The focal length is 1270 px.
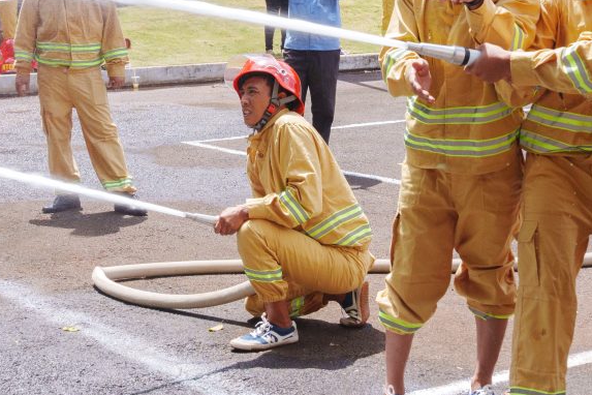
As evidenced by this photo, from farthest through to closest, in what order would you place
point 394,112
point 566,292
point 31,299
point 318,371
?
point 394,112
point 31,299
point 318,371
point 566,292

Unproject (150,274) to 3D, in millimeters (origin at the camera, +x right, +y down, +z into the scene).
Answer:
(-760, 400, 6657)

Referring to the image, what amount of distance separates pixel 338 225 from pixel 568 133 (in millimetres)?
1673

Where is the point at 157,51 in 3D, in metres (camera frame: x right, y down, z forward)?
(-1.90, -2.01, 17.36)

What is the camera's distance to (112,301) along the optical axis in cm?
642

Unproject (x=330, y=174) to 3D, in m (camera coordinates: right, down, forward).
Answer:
(0.16, -0.11, 5.79)

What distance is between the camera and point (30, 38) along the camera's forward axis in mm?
8560

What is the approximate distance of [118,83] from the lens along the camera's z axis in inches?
345

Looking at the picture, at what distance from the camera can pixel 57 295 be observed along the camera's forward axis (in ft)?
21.4

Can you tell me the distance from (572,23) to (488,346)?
1.23m

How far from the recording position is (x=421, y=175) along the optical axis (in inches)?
179

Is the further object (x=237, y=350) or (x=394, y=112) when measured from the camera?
(x=394, y=112)

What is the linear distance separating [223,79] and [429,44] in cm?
1221

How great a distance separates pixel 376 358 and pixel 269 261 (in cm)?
63

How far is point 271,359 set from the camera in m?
5.55

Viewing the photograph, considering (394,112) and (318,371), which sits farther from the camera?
(394,112)

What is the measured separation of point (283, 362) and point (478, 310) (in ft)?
3.67

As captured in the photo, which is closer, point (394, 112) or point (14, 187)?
point (14, 187)

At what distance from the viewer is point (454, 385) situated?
16.9 ft

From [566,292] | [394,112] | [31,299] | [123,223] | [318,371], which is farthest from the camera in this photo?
[394,112]

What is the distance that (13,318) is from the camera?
20.1 ft

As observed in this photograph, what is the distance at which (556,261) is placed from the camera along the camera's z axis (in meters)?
4.30

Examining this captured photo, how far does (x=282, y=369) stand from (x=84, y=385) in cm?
83
